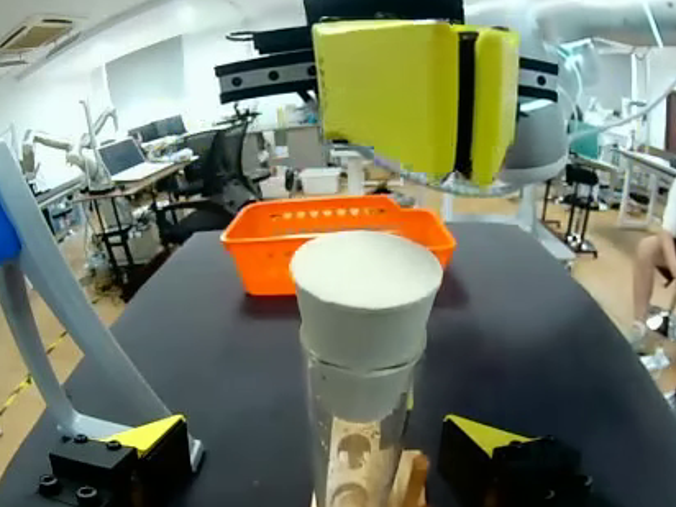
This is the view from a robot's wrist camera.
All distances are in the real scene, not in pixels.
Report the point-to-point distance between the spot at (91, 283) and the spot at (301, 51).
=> ~285 centimeters
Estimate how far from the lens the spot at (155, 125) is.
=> ~493 centimeters
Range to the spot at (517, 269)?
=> ~49 centimeters
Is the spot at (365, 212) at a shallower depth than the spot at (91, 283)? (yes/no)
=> yes
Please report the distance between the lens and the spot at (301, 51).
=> ~12 centimeters
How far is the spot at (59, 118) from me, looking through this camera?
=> ~383 centimeters
